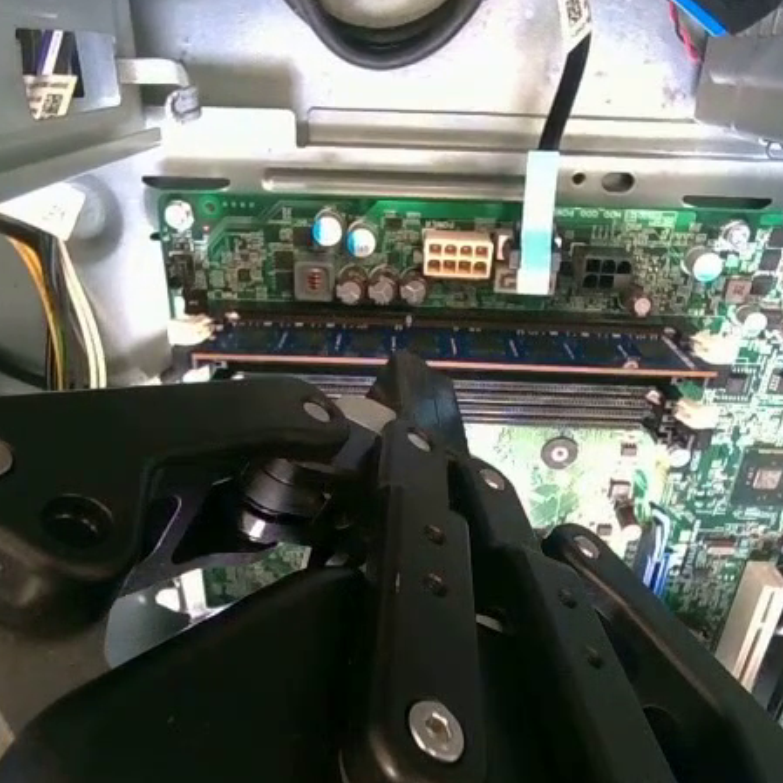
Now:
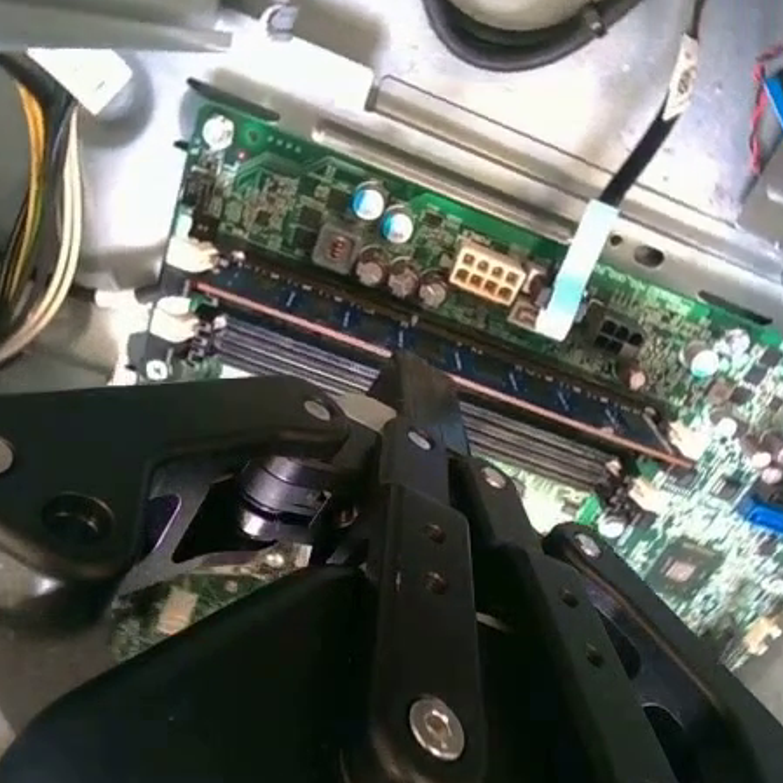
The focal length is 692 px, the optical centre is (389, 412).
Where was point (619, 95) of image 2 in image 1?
[534, 39]
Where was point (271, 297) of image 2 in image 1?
[265, 344]
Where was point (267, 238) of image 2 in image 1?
[254, 291]
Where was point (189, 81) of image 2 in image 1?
[144, 179]
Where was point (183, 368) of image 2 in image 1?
hidden
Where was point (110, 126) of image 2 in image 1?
[95, 242]
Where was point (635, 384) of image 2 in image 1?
[641, 311]
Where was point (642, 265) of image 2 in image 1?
[614, 193]
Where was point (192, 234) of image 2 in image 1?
[187, 311]
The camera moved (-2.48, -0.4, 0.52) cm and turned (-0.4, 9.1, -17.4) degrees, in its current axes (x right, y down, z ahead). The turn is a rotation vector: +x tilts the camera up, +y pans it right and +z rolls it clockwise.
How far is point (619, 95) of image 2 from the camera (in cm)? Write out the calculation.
Same point in image 1: (534, 39)
Lens distortion: small
Corrected for the turn = (534, 39) rotated by (0.4, -9.1, 17.4) degrees = (526, 87)
Shift in x = 526 - 619 = -93 px
Pixels from centre = 526 - 389 = 137 px
Depth = (focal length · move right - pixels from centre · move ahead) / shift = (692 · (-2.48) - 137 · 0.52) / (-93) = (-1716.16 - 71.24) / (-93) = -1787.4 / (-93) = 19.2 cm
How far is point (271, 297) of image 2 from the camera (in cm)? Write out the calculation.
Same point in image 1: (265, 344)
Lens distortion: small
Corrected for the turn = (265, 344) rotated by (0.4, -9.1, 17.4) degrees = (177, 284)
Shift in x = 177 - 271 = -94 px
Pixels from centre = 177 - 389 = -212 px
Depth = (focal length · move right - pixels from centre · move ahead) / shift = (692 · (-2.48) - (-212) · 0.52) / (-94) = (-1716.16 - (-110.24)) / (-94) = -1605.92 / (-94) = 17.1 cm
